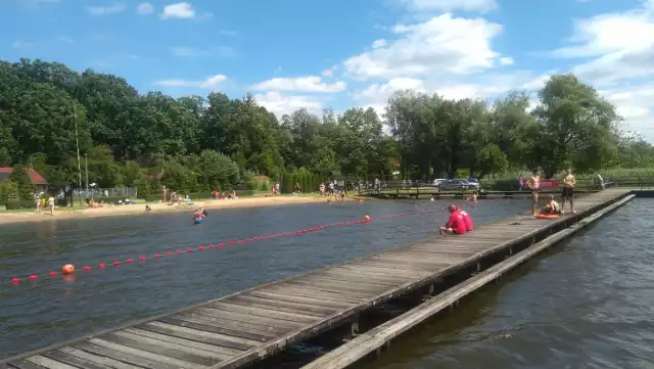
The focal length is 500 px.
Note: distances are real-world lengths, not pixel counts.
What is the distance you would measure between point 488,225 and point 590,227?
23.9 ft

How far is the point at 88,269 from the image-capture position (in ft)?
54.2

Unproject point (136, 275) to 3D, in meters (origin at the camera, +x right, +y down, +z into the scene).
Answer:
(-5.80, 2.77, 15.34)

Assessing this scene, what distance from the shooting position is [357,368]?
7.43 m

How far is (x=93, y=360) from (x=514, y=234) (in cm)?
1375

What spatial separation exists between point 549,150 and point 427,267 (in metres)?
54.0

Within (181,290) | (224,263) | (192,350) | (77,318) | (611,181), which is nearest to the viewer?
(192,350)

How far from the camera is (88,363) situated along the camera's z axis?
6117 mm

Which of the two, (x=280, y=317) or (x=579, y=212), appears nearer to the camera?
(x=280, y=317)

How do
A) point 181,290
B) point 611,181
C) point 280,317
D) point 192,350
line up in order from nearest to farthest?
point 192,350
point 280,317
point 181,290
point 611,181

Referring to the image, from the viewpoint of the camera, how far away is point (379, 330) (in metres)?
7.80

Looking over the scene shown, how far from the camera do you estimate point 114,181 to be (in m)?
68.5

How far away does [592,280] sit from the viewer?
1280cm

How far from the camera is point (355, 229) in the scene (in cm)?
2662

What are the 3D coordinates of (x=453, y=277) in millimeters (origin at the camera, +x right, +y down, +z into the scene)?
(3265, 2406, 13047)

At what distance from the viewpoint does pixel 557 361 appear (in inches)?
306

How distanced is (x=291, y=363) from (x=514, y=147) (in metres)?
58.8

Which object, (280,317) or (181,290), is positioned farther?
(181,290)

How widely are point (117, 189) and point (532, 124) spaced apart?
166 feet

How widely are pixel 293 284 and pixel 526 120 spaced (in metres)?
61.3

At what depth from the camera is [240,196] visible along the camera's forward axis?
6462 centimetres

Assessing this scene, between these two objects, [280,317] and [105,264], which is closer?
[280,317]

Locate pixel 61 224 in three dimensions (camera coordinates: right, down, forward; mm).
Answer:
(-18502, 2781, 35188)
